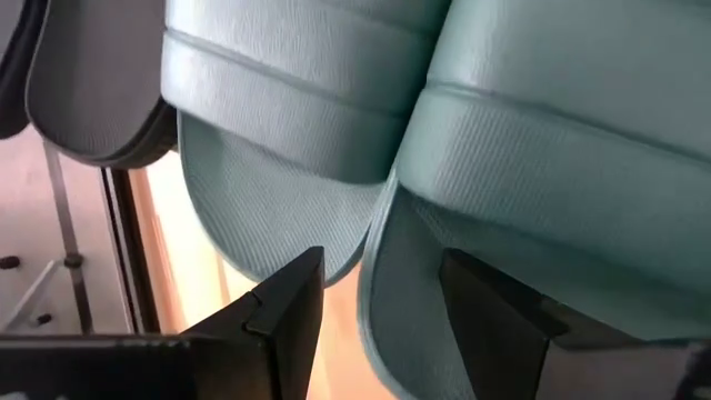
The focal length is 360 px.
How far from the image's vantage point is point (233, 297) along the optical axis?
359mm

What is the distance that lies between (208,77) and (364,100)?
49 millimetres

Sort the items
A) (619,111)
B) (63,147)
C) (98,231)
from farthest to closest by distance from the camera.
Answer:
(98,231)
(63,147)
(619,111)

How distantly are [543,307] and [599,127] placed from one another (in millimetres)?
43

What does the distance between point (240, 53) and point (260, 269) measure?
0.272 ft

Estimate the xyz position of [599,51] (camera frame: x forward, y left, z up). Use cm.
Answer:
(7.7, -5.2, 3.3)

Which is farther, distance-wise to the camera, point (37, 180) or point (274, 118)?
point (37, 180)

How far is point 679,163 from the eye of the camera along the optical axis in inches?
3.05

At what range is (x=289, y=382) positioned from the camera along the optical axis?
0.068 meters

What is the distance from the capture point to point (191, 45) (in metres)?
0.108

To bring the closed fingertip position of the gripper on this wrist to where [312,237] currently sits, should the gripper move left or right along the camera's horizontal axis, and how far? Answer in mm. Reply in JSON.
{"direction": "left", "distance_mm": 28}

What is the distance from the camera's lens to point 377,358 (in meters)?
0.105

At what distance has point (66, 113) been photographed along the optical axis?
167 mm

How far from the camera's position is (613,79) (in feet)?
0.254

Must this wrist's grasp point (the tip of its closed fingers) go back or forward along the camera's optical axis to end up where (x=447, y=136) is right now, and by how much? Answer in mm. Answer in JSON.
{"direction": "back", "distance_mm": 22}

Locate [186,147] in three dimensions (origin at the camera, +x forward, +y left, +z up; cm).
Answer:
(15.2, 7.3, 2.4)

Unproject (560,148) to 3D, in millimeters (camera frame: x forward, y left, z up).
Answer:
(82, -46, 13)

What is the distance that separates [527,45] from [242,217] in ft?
0.393

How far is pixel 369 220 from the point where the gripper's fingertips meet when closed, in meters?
0.027

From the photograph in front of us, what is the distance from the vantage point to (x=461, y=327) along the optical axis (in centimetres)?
9.1

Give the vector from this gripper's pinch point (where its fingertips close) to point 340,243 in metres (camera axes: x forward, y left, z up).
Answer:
(0.028, 0.017, 0.004)

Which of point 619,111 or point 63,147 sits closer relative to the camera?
point 619,111

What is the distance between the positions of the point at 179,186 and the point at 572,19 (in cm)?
37.0

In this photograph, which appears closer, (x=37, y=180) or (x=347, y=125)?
(x=347, y=125)

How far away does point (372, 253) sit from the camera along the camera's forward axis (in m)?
0.107

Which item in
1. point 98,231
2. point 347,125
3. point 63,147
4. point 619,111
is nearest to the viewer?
point 619,111

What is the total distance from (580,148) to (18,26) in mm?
245
